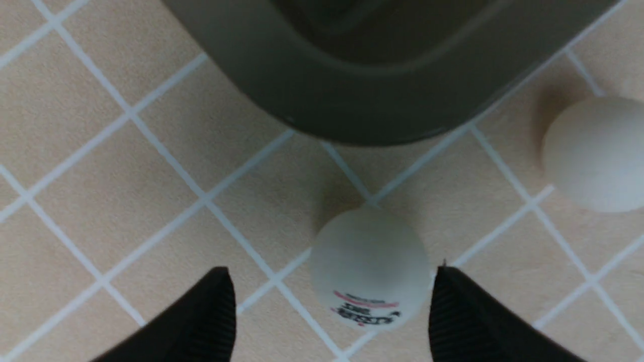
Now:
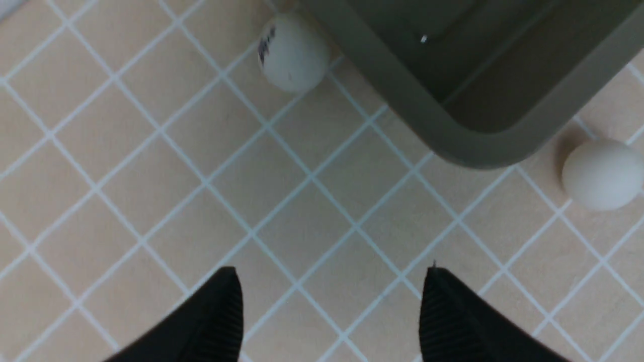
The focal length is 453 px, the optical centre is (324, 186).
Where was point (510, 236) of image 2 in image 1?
[454, 235]
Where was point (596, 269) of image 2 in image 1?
[580, 292]
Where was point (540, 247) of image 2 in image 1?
[497, 254]
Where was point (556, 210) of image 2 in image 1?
[528, 199]
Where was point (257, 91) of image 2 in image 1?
out of view
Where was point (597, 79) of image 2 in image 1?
out of view
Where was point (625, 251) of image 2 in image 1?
[627, 266]
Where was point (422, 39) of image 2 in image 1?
out of view
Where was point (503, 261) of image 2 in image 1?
hidden
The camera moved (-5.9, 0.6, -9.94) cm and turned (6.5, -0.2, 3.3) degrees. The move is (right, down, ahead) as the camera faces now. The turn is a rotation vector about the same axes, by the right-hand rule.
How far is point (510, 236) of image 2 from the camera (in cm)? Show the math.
In image 1: (454, 235)
Lens distortion: small
Corrected for the turn = (454, 235) rotated by (-6.5, 0.2, -3.3) degrees = (462, 280)
Shift in x = 462 - 510 = -48 px
Pixels from centre = 462 - 324 = 138 px
Depth = (focal length × move right - pixels from centre × move ahead) / shift = (453 × (-5.9) - 138 × (-9.94)) / (-48) = (-2672.7 - (-1371.72)) / (-48) = -1300.98 / (-48) = 27.1 cm
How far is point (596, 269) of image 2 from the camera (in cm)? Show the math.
In image 1: (580, 292)
Lens distortion: small
Corrected for the turn = (580, 292) rotated by (-6.5, 0.2, -3.3) degrees = (598, 332)
Shift in y = 332 - 269 = 63 px
Pixels from centre = 332 - 186 = 146 px
Depth = (focal length × move down - pixels from centre × move ahead) / shift = (453 × 0.6 - 146 × (-9.94)) / 63 = (271.8 - (-1451.24)) / 63 = 1723.04 / 63 = 27.3 cm
